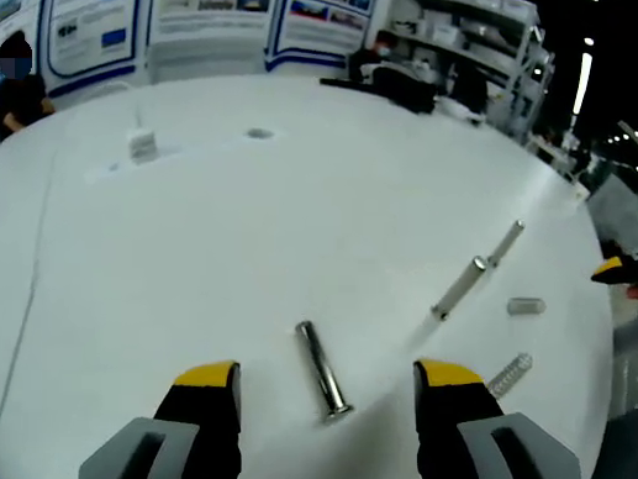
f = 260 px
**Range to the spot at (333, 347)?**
15.0 cm

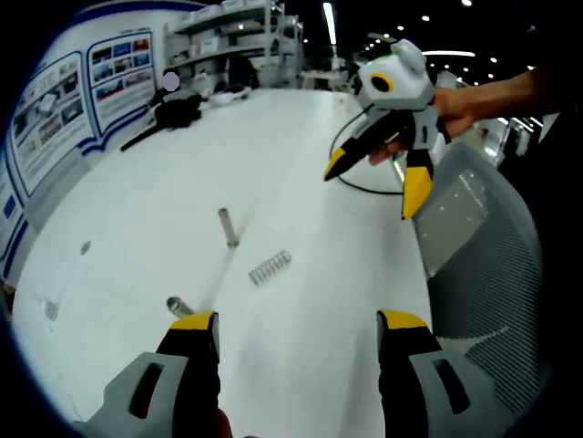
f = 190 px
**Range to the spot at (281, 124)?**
58.4 cm

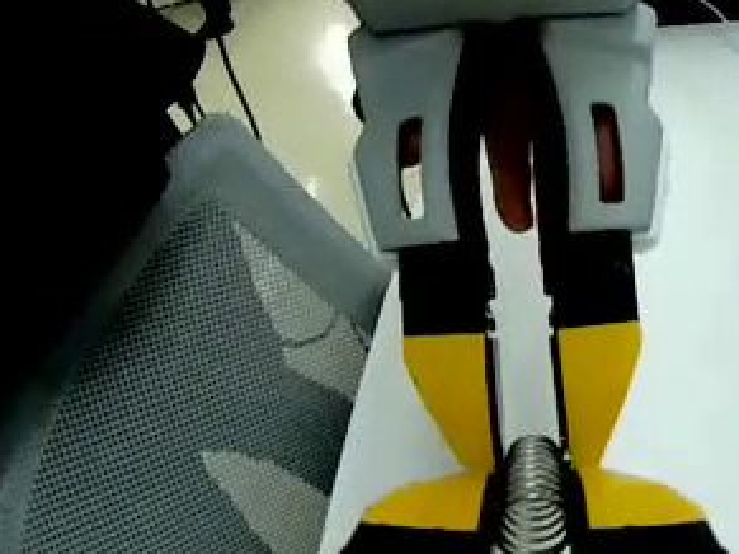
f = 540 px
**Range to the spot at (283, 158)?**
184.5 cm

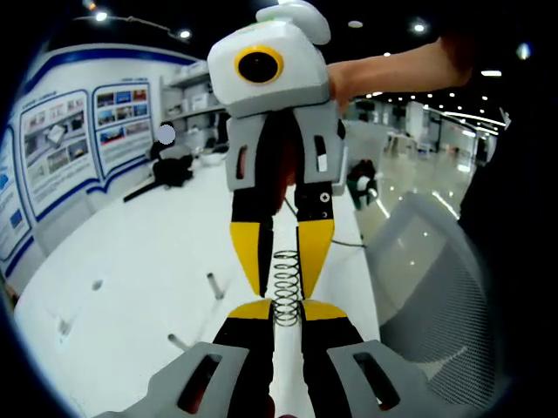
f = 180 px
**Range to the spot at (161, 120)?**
206.0 cm

